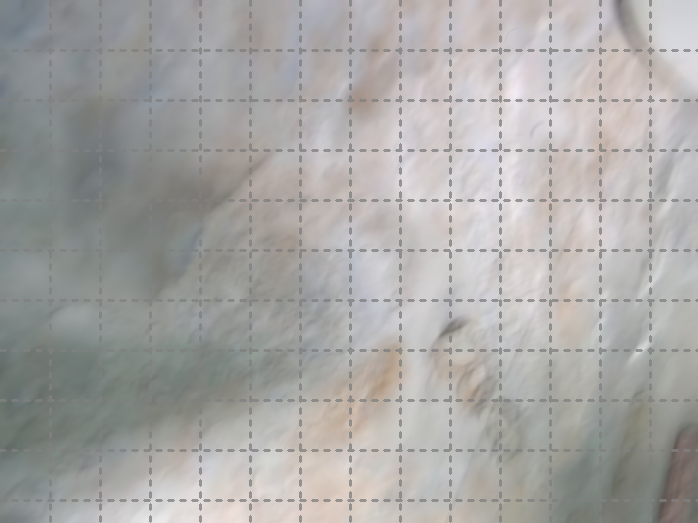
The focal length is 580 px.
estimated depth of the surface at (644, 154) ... 8 inches.
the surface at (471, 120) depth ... 6 inches.
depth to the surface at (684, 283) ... 10 inches.
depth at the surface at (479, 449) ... 7 inches.
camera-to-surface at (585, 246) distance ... 8 inches.
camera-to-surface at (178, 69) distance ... 4 inches.
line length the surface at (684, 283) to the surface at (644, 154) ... 3 inches.
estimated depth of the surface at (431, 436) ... 6 inches.
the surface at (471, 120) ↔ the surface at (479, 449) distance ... 3 inches.
